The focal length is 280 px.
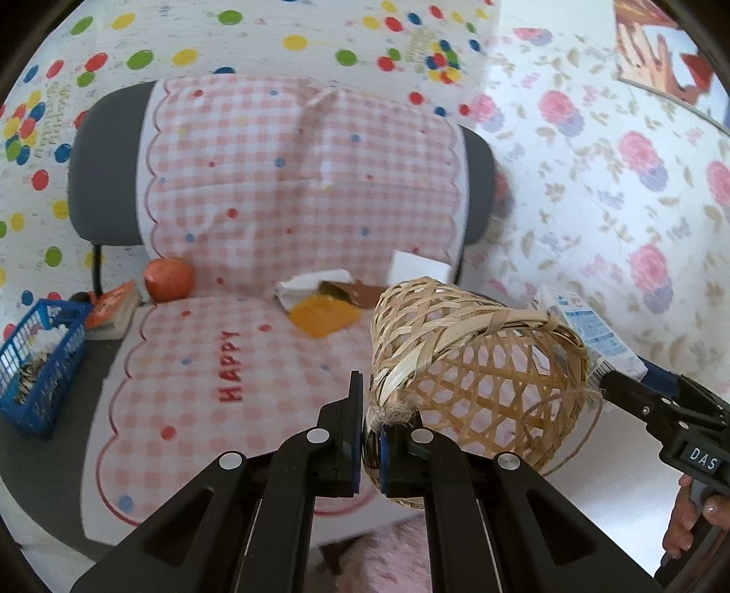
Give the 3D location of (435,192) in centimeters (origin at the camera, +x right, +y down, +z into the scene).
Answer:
(12.8, -22.1, 48.4)

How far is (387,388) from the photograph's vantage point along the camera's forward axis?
0.268 feet

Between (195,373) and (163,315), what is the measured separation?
0.136 meters

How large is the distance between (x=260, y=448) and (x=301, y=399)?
61mm

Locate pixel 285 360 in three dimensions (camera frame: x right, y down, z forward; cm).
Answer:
(-8.3, 5.0, 27.4)

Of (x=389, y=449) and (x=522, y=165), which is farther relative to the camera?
(x=522, y=165)

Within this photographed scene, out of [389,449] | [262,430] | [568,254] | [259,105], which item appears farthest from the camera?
[568,254]

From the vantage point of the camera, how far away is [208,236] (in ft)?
1.180

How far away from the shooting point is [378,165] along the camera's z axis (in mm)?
424

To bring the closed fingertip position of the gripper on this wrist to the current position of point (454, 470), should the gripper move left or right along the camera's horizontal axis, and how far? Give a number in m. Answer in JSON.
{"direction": "right", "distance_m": 0.023}

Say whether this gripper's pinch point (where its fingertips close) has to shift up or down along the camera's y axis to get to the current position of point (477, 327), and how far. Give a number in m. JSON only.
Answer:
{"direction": "up", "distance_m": 0.030}

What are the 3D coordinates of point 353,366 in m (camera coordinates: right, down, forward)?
(-0.014, 0.058, 0.291)

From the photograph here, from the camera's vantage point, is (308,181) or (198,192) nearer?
(198,192)

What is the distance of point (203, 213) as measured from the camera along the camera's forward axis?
1.111 feet

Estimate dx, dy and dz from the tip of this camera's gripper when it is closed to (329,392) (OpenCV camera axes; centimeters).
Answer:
(-3.5, 4.0, 11.9)

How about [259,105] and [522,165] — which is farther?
[522,165]

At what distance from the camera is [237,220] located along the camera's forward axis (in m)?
0.361

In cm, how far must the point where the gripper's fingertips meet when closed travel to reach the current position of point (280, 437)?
11.8

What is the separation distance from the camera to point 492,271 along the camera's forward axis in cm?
77.1

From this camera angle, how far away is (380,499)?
0.609 feet

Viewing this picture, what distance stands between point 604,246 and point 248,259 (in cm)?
74.9

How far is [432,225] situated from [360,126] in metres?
0.229

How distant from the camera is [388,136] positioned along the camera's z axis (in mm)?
417

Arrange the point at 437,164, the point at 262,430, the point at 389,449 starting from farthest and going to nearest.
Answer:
the point at 437,164
the point at 262,430
the point at 389,449

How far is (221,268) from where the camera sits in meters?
0.397

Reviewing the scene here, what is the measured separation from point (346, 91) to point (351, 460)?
0.510 meters

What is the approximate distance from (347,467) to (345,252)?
0.433 m
